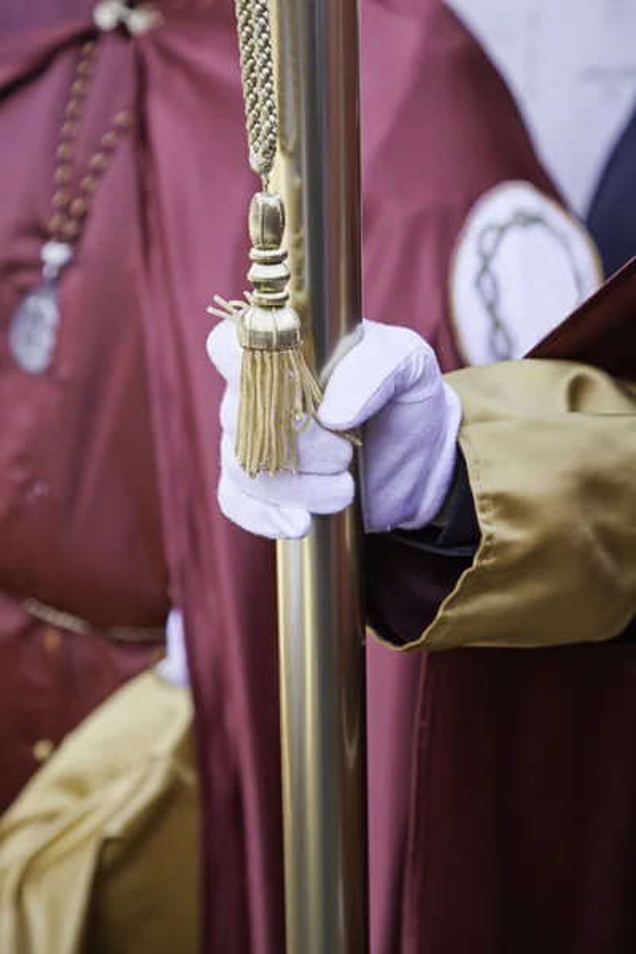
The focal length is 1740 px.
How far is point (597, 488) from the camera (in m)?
0.826
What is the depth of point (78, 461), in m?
1.102
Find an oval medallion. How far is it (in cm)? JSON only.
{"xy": [517, 272], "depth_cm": 98.5}
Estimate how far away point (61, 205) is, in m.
1.102
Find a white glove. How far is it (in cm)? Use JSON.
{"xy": [387, 436], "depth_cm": 81.2}
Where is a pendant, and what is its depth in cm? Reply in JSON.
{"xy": [40, 314], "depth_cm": 110.7}
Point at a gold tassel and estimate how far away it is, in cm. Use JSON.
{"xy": [269, 352], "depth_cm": 72.9}
